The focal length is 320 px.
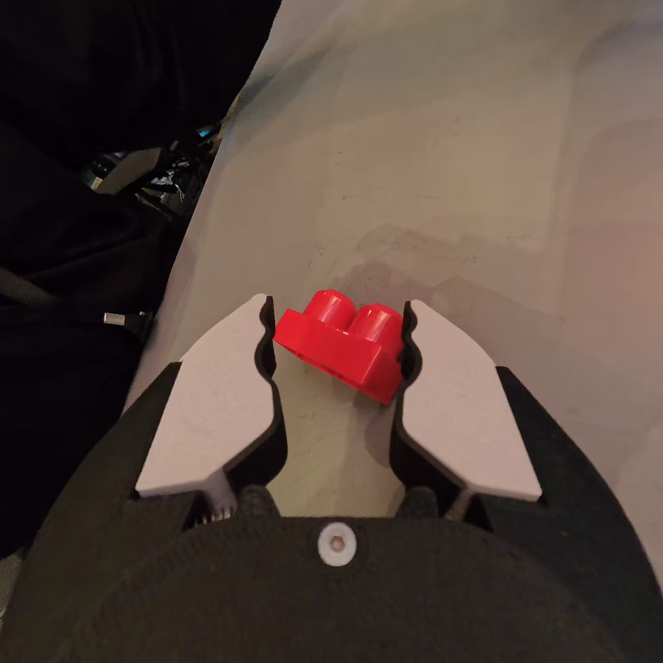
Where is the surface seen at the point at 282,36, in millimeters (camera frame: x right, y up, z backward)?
(-62, 379, -396)

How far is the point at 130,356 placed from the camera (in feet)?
0.976

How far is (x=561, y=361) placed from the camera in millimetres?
124

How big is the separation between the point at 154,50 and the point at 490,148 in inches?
12.51

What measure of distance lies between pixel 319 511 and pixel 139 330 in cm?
24.1

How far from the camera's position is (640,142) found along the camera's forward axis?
133 mm

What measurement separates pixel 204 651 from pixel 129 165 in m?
0.706

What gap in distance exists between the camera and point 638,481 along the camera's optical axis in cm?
10.3

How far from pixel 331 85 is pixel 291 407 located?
0.957ft

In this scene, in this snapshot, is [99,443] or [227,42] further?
[227,42]

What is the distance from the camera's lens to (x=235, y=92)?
338 mm

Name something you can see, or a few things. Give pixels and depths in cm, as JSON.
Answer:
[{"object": "flat red block", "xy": [340, 346], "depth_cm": 14.4}, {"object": "table", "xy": [493, 143], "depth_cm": 17.4}]

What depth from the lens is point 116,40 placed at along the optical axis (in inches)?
10.54

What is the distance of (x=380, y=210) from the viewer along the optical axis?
0.204m

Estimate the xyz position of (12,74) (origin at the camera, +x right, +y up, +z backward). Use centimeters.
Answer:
(-24.7, 20.0, -24.6)

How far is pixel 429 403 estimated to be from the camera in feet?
0.263

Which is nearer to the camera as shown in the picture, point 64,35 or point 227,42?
point 64,35

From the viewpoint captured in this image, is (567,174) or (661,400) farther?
(567,174)
